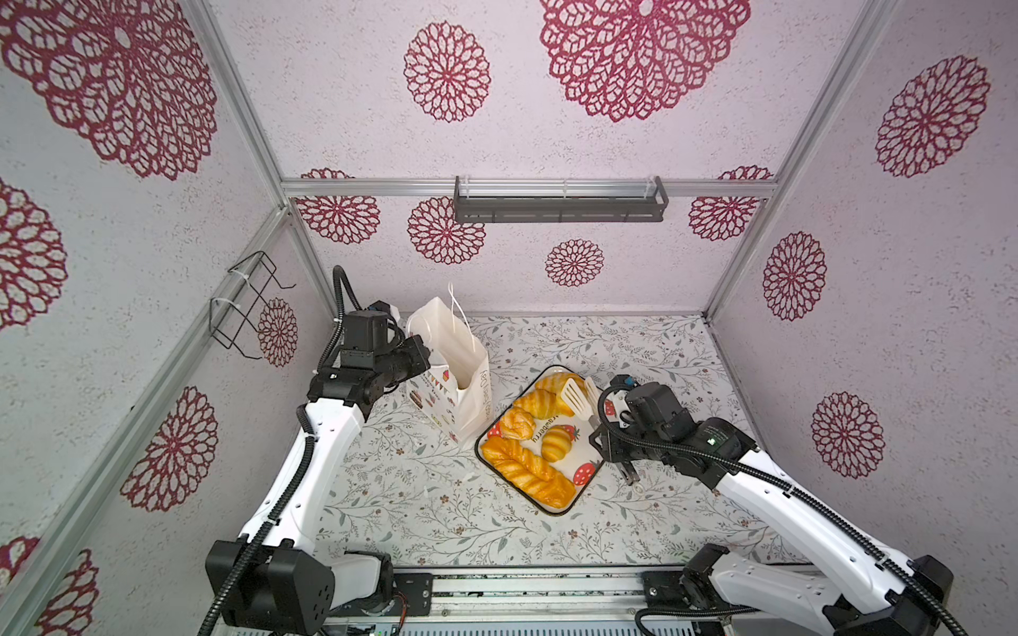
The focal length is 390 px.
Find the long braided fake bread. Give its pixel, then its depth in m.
(530, 473), 0.880 m
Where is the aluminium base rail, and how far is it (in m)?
(426, 602), 0.745 m
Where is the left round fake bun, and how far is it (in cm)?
(518, 423), 95.1 cm
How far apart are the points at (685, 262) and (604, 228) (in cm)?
28.0
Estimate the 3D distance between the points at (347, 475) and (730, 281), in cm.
116.7
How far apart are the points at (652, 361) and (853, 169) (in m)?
0.586
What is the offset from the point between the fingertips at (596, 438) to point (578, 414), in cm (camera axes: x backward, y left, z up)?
-2.1, 3.0, 4.2
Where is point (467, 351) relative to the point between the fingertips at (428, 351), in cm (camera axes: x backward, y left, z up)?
-10.9, -6.9, 0.0
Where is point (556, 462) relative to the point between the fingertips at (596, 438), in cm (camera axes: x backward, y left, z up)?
-15.5, 5.8, -9.2
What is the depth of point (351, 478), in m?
0.911
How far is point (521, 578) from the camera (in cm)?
78.6
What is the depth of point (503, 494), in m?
0.885
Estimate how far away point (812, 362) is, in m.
0.885
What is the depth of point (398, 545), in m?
0.818
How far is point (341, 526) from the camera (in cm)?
84.4
